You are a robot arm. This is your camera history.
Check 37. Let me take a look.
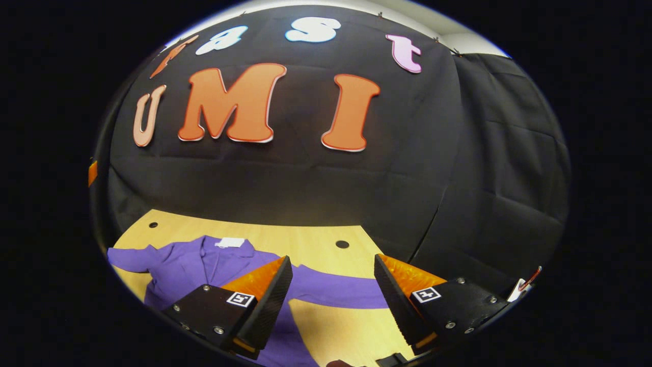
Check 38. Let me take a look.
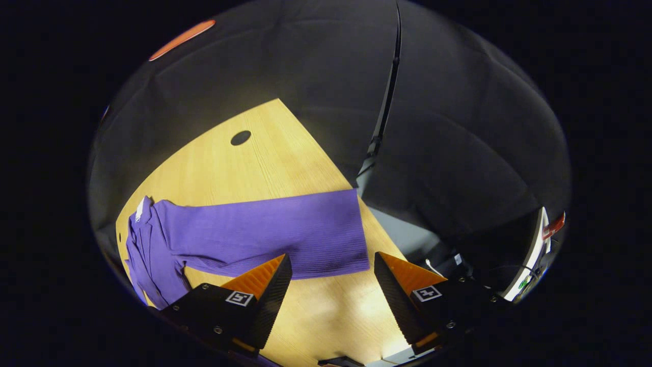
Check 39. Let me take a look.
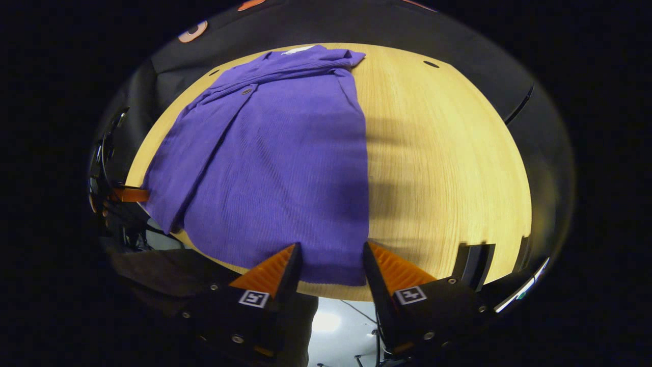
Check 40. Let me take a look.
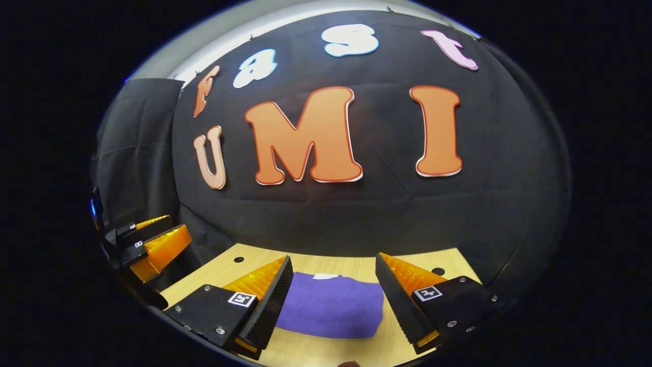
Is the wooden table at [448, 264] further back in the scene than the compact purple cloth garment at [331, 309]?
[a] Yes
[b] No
a
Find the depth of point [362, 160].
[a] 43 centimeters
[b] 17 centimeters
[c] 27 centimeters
a
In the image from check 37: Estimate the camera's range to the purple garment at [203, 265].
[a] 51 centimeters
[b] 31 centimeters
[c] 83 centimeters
b
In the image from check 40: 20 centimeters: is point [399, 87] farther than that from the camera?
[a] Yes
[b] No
a
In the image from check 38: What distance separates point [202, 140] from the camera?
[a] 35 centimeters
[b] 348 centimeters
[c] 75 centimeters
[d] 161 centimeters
a
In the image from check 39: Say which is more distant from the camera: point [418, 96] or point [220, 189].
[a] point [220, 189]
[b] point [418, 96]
b
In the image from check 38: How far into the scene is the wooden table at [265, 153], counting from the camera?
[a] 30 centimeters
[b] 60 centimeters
a
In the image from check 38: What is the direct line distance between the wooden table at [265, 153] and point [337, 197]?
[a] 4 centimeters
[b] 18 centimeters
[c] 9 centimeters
b
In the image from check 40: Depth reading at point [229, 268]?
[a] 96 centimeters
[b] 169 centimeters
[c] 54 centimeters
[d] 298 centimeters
c
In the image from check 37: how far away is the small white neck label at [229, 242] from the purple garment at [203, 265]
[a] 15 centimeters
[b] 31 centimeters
a
